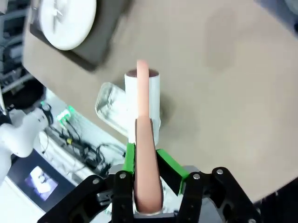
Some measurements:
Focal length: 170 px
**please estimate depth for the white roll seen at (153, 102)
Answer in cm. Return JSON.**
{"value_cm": 19.4}

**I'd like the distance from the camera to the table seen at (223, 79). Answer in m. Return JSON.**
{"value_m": 0.359}

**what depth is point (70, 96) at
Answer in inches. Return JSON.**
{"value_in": 22.9}

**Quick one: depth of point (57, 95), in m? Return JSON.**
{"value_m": 0.607}

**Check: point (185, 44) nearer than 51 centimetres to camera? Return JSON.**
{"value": true}

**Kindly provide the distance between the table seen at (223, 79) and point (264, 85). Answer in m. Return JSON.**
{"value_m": 0.101}

